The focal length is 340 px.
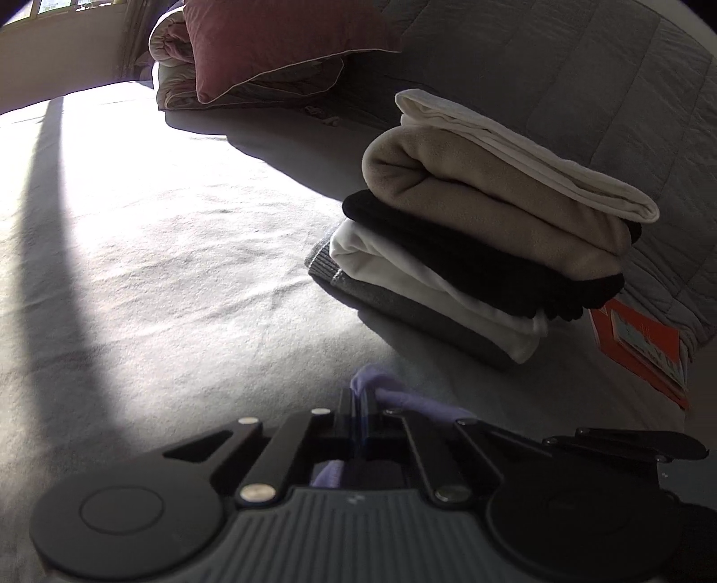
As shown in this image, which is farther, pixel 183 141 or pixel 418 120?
pixel 183 141

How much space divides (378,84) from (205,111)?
1.394 feet

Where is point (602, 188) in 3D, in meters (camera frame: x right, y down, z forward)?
(0.143, -0.075, 0.145)

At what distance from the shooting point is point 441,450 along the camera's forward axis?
0.081 m

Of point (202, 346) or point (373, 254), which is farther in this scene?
point (373, 254)

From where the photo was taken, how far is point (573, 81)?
1.400 feet

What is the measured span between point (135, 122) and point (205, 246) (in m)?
0.469

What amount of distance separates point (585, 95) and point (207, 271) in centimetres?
69.5

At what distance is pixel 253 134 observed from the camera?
18.71 inches

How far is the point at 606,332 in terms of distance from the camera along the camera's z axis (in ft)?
1.147

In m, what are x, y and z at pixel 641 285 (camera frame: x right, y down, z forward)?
(0.496, -0.054, 0.426)

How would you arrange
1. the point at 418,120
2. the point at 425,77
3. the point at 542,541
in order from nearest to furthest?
the point at 542,541 → the point at 418,120 → the point at 425,77

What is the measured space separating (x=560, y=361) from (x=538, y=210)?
0.176 meters

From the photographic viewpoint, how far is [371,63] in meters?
0.685

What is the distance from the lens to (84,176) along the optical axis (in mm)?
285

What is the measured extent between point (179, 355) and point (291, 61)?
58.2cm

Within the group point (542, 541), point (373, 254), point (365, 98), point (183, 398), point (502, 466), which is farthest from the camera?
point (365, 98)

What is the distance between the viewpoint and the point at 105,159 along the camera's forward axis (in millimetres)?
324

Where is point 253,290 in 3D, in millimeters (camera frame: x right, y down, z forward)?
(-74, -19, 235)

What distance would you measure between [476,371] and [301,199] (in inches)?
10.04

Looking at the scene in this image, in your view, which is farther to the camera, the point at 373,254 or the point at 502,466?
the point at 373,254

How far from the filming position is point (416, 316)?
0.249m

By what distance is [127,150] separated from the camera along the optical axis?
0.354 metres
